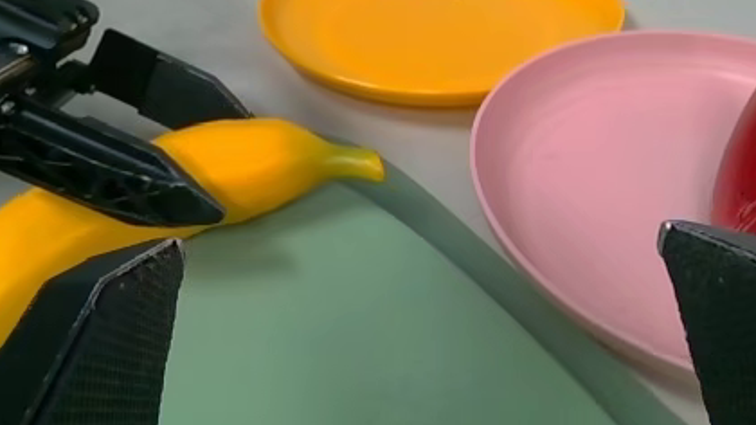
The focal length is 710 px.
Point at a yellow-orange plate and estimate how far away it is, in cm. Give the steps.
Position in the image: (438, 13)
Edge pixels: (261, 19), (625, 19)
Apparent span = 625 - 261 = 364 px
Real span ≈ 19.2 cm
Depth = focal length * real span / apparent span = 710 * 19.2 / 364 = 37.5 cm
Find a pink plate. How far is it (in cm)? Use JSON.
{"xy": [620, 164], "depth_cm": 29.4}
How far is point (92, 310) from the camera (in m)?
0.072
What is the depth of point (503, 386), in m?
0.221
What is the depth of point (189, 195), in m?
0.238
